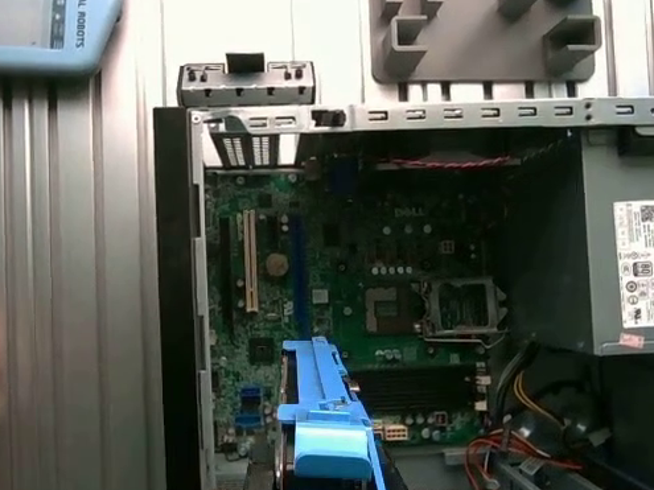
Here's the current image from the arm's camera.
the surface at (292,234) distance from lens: 450 mm
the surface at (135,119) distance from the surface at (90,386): 242 mm
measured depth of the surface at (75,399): 442 mm
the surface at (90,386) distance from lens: 444 mm
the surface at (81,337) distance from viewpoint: 445 mm
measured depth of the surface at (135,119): 463 mm
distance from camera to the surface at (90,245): 451 mm
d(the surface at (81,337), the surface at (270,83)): 280 mm
